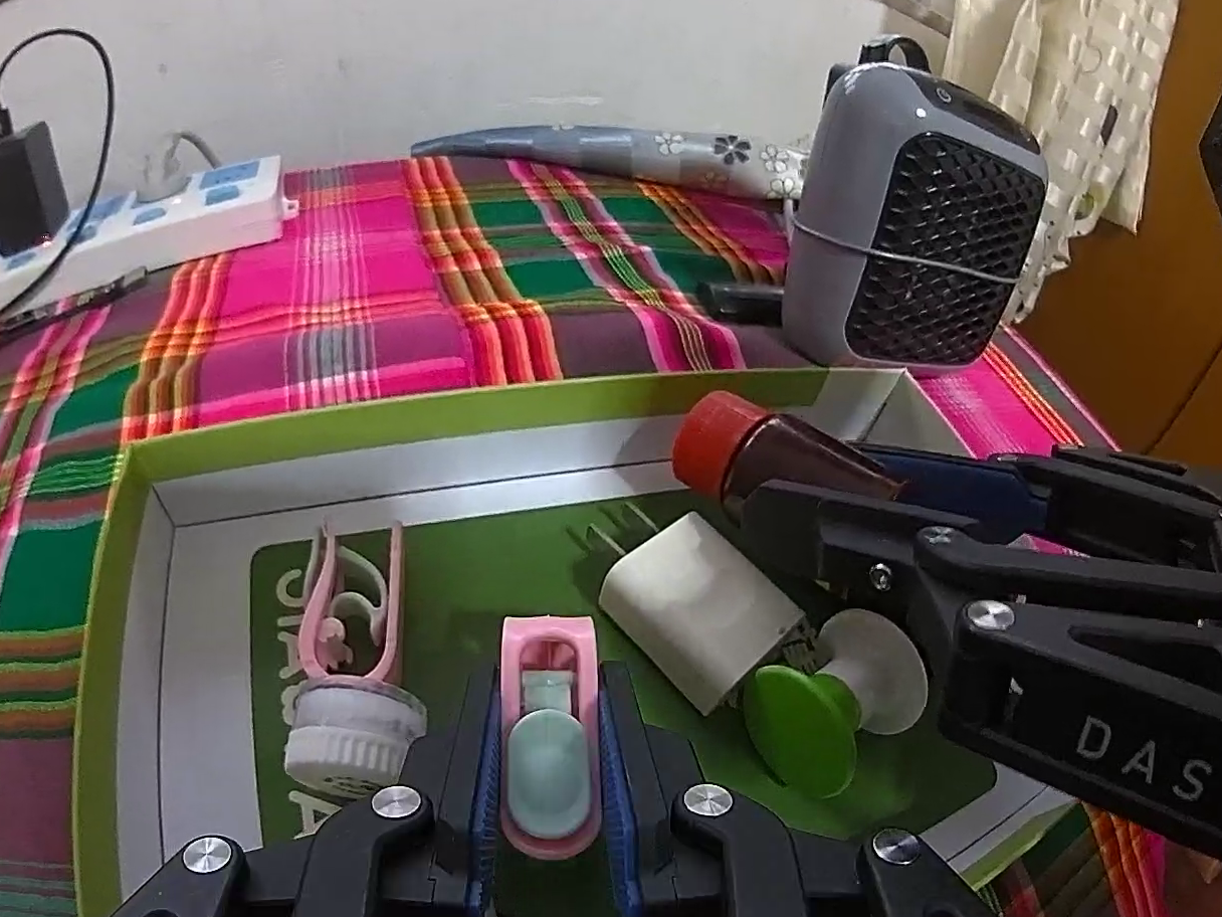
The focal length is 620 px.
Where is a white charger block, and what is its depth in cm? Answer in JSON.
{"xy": [691, 602], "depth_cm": 13.5}
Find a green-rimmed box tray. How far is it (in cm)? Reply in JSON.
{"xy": [495, 485], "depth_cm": 17.5}
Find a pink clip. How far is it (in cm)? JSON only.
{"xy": [323, 638], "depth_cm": 12.4}
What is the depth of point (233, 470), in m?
0.147
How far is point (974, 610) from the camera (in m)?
0.064
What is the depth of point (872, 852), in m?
0.064
